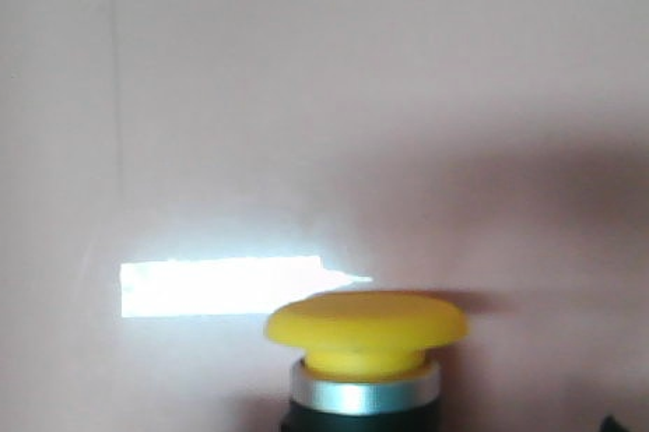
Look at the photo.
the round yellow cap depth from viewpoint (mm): 120
